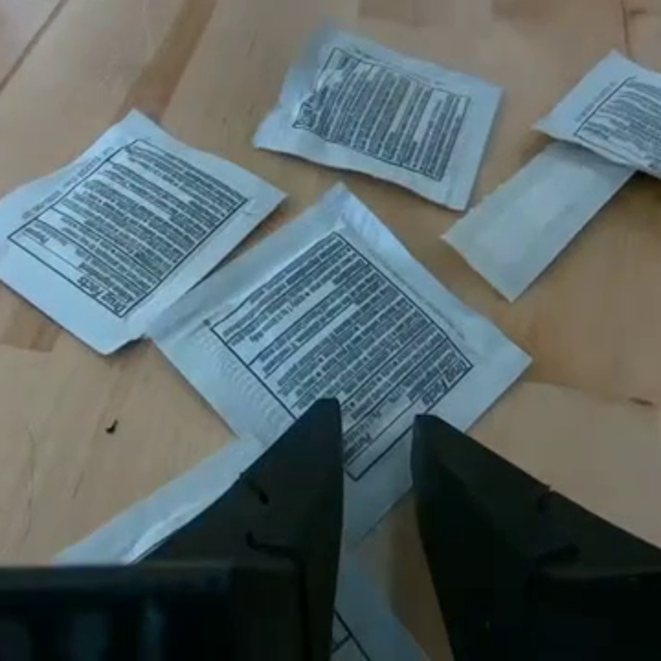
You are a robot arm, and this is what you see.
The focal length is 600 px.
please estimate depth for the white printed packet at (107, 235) approx. 13.0 cm
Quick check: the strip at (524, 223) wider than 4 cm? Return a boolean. false
